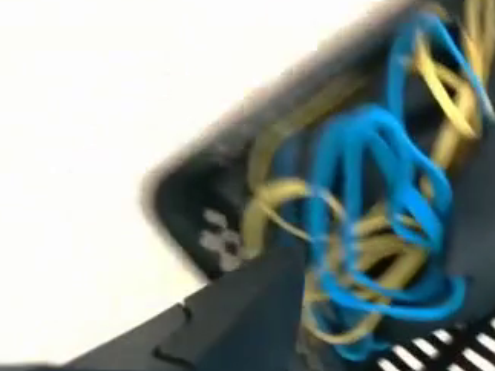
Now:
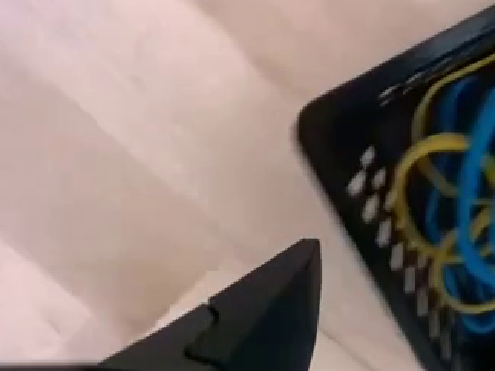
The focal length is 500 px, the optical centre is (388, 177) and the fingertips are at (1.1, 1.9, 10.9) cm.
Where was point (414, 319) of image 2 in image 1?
[296, 356]
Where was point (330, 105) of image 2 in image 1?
[173, 168]
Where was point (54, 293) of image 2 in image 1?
out of view
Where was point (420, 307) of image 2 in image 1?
[298, 346]
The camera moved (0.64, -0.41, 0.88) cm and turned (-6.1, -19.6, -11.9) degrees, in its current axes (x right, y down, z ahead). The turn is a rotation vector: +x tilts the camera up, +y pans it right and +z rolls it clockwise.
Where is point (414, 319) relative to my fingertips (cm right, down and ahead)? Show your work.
Match in image 1: (296, 356)
Lens distortion: small
Corrected for the turn = (296, 356) rotated by (6.1, 19.6, 11.9) degrees = (440, 292)
Disparity in y = 292 − 319 = -27 px
Pixels from centre = 292 − 177 = 115 px
Depth = (focal length × move down − pixels from centre × move ahead) ÷ disparity = (500 × (-0.41) − 115 × 0.88) ÷ (-27) = (-205 − 101.2) ÷ (-27) = -306.2 ÷ (-27) = 11.3 cm
Right of the camera = (x − centre x) × depth ÷ focal length = (414 − 388) × 11.3 ÷ 500 = 0.6 cm
Down from the camera = (y − centre y) × depth ÷ focal length = (319 − 177) × 11.3 ÷ 500 = 3.2 cm
Offset = (right, down, depth) − fingertips = (0.6, 3.2, 11.3) − (1.1, 1.9, 10.9) = (-0.5, 1.3, 0.4) cm
Between the fingers? maybe
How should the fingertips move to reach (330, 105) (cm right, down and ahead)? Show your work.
Match in image 1: (173, 168)
Lens distortion: small
Corrected for the turn = (173, 168) rotated by (6.1, 19.6, 11.9) degrees = (365, 93)
Disparity in x = 365 − 330 = 35 px
Pixels from centre = 365 − 388 = -23 px
Depth = (focal length × move right − pixels from centre × move ahead) ÷ disparity = (500 × 0.64 − (-23) × 0.88) ÷ 35 = (320 − (-20.24)) ÷ 35 = 340.24 ÷ 35 = 9.7 cm
Right of the camera = (x − centre x) × depth ÷ focal length = (330 − 388) × 9.7 ÷ 500 = -1.1 cm
Down from the camera = (y − centre y) × depth ÷ focal length = (105 − 177) × 9.7 ÷ 500 = -1.4 cm
Offset = (right, down, depth) − fingertips = (-1.1, -1.4, 9.7) − (1.1, 1.9, 10.9) = (-2.2, -3.3, -1.2) cm
Between the fingers? no
